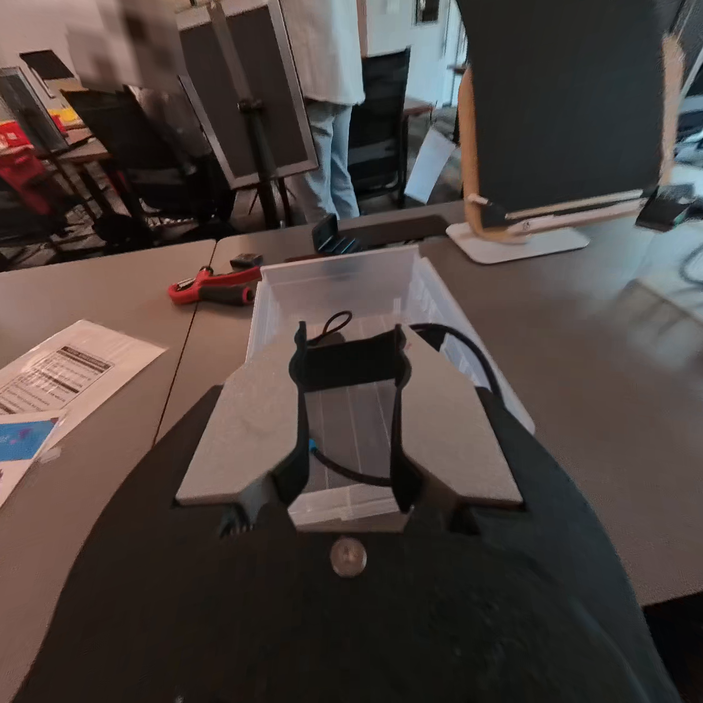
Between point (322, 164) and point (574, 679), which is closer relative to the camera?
point (574, 679)

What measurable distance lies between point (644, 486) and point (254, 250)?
0.702 metres

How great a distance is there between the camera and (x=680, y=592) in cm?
21.4

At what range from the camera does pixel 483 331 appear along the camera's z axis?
16.43 inches

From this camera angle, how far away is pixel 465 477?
0.067 m

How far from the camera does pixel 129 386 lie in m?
0.399

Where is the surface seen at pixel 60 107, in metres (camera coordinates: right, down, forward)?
(-3.792, -3.182, 3.840)

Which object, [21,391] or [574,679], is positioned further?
[21,391]

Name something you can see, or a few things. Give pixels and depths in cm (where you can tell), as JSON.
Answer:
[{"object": "clear bin", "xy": [437, 300]}, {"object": "black switch", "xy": [352, 363], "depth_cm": 33.3}]

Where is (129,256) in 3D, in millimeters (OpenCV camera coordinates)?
(-510, -217, 677)

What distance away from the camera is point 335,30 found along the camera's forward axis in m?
1.027

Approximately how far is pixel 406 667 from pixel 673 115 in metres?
0.723

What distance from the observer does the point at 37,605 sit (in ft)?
0.796

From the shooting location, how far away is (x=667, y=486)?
26.3 cm

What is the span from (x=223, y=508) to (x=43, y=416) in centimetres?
48.6

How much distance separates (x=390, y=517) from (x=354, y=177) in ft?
6.483

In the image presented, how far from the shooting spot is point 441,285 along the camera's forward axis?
1.079 feet

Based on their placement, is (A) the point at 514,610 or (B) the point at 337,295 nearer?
(A) the point at 514,610
